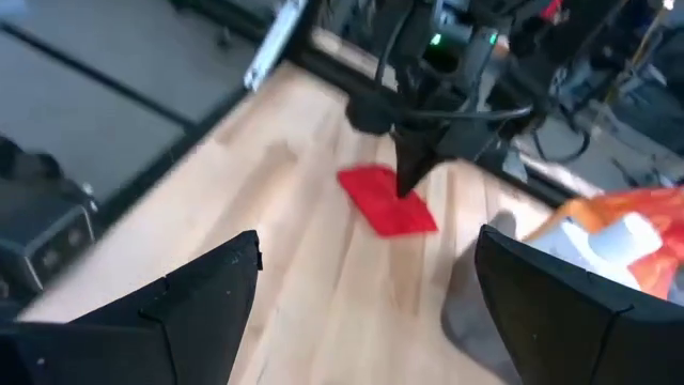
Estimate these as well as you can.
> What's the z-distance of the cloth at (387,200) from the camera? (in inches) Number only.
16.8
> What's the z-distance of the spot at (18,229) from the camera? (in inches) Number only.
7.6
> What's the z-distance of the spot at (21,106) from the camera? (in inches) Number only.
50.8
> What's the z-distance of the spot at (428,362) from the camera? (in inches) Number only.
12.1
